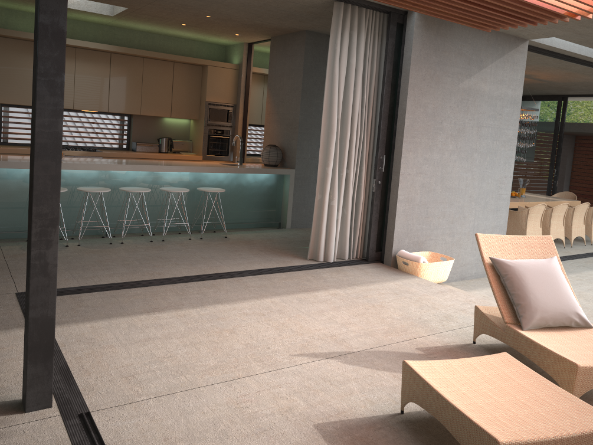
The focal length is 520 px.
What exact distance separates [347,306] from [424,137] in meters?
2.49

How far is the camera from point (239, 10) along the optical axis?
6.46m

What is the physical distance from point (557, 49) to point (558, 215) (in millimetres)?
3265

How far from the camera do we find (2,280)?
454 centimetres

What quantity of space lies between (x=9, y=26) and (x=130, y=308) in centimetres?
580

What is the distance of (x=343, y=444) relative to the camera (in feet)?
8.68

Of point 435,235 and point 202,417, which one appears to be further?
point 435,235

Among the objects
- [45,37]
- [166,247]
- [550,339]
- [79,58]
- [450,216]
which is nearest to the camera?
[45,37]

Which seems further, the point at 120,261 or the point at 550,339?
the point at 120,261

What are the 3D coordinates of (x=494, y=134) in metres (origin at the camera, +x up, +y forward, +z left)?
(1.16, 6.84, -2.63)

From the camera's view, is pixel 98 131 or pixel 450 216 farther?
pixel 98 131

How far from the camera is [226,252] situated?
613cm

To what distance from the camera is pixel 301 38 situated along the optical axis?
7523 mm

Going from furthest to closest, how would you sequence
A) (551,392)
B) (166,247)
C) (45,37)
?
(166,247), (551,392), (45,37)

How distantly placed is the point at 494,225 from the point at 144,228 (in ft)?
15.4

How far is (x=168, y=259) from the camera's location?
5624 mm

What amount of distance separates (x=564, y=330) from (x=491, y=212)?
358cm

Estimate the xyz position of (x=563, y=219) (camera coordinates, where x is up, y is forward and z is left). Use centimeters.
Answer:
(6, 994, -508)

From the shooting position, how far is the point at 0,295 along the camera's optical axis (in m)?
4.20

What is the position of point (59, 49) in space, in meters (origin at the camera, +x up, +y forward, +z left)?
(0.81, 2.39, 1.11)

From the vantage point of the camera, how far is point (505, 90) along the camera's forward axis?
22.3 feet

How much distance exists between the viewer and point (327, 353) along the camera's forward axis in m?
3.67

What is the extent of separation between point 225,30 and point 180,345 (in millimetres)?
5803
